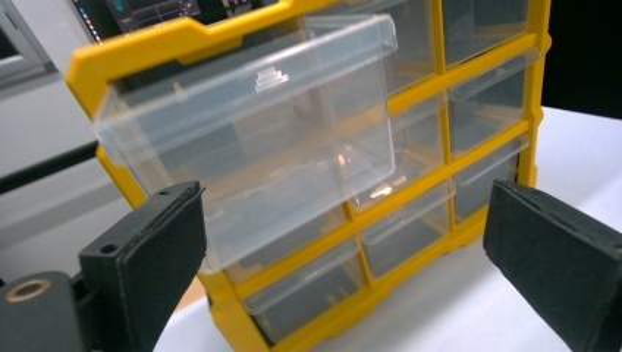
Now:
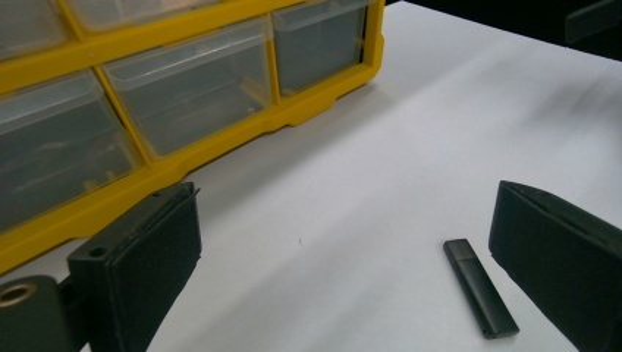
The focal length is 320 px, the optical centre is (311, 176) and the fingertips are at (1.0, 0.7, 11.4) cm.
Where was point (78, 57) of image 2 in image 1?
[350, 230]
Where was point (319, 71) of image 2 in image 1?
[482, 200]
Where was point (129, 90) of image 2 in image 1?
[374, 244]
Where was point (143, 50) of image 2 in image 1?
[380, 219]
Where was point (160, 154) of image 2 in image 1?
[376, 277]
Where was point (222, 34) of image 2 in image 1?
[424, 198]
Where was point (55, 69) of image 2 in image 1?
[340, 239]
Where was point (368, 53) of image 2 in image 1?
[523, 178]
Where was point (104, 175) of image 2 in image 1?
[343, 294]
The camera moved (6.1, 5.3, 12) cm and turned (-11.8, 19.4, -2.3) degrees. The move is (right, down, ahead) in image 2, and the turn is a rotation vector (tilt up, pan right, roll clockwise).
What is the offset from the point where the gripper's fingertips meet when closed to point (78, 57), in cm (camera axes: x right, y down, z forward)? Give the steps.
Same point in image 1: (350, 230)
Lens distortion: small
Without the rotation = (350, 230) rotated by (11.8, -19.4, 2.3) degrees = (239, 163)
Shift in x = 239 - 78 = 161 px
Pixels from centre = 239 - 311 = -72 px
Depth = (focal length * move right - pixels from centre * move ahead) / shift = (320 * 6.1 - (-72) * 12) / 161 = (1952 - (-864)) / 161 = 2816 / 161 = 17.5 cm
Right of the camera ≈ -12.9 cm
Down from the camera ≈ -6.6 cm
Offset = (right, down, depth) - fingertips = (-12.9, -6.6, 17.5) - (1.0, 0.7, 11.4) = (-13.9, -7.3, 6.1) cm
Between the fingers? no
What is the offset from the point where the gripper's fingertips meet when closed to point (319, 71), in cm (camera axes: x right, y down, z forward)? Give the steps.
Same point in image 1: (482, 200)
Lens distortion: small
Without the rotation = (482, 200) rotated by (11.8, -19.4, 2.3) degrees = (361, 138)
Shift in y = 138 - 71 = 67 px
Pixels from centre = 138 - 176 = -38 px
Depth = (focal length * move down - pixels from centre * move ahead) / shift = (320 * 5.3 - (-38) * 12) / 67 = (1696 - (-456)) / 67 = 2152 / 67 = 32.1 cm
Right of the camera = (x - centre x) * depth / focal length = (319 - 311) * 32.1 / 320 = 0.8 cm
Down from the camera = (y - centre y) * depth / focal length = (71 - 176) * 32.1 / 320 = -10.5 cm
Offset = (right, down, depth) - fingertips = (0.8, -10.5, 32.1) - (1.0, 0.7, 11.4) = (-0.2, -11.2, 20.7) cm
Between the fingers? no
